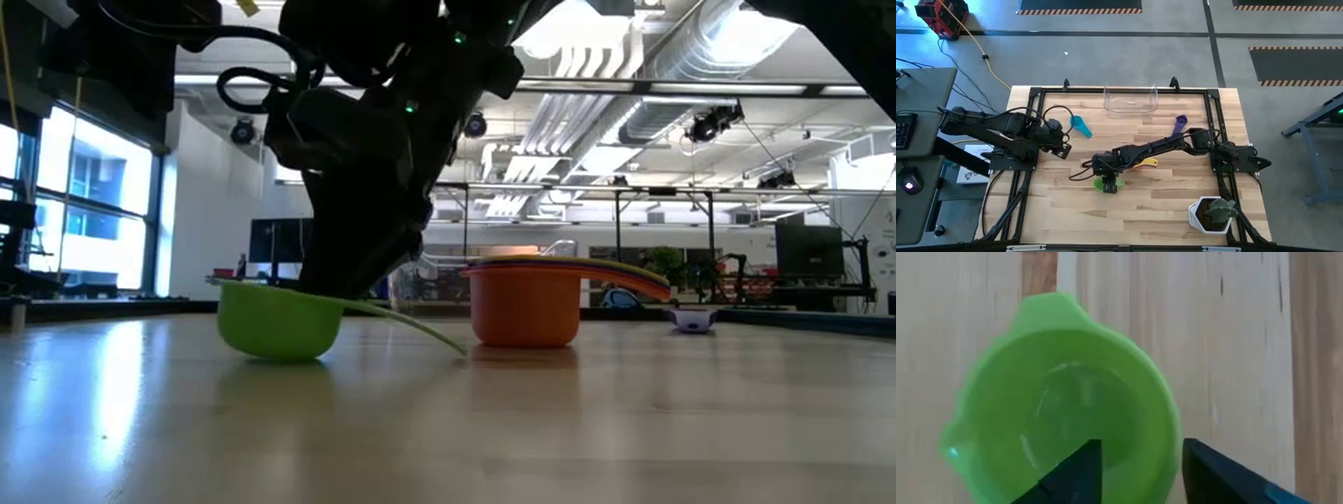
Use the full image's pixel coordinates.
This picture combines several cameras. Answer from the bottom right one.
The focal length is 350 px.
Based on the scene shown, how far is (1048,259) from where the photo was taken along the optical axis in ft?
0.47

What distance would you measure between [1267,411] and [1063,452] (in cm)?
7.4

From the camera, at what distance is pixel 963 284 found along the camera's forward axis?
0.15 metres

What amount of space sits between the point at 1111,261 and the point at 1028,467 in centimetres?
8.5

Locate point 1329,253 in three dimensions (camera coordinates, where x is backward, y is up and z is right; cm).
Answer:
(-12.6, 4.4, 7.5)

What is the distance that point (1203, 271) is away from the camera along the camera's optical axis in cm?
13.3

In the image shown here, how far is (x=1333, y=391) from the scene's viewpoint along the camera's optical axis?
0.393 ft

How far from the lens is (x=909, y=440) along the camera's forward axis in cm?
14.2

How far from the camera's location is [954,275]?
14.9 cm

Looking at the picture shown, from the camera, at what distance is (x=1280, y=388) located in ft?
0.40

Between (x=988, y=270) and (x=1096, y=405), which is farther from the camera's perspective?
(x=988, y=270)

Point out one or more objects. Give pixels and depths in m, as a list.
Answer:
- green measuring cup (1065, 404): 0.122 m

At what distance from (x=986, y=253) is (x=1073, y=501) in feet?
0.41

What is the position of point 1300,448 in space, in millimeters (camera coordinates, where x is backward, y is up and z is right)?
(-119, -24, 63)

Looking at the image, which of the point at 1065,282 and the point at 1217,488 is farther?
the point at 1065,282

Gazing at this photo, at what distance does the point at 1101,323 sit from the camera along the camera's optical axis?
0.446ft

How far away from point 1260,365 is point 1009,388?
3.44 inches

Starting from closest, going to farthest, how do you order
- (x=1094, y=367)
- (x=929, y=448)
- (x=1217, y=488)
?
1. (x=1217, y=488)
2. (x=1094, y=367)
3. (x=929, y=448)
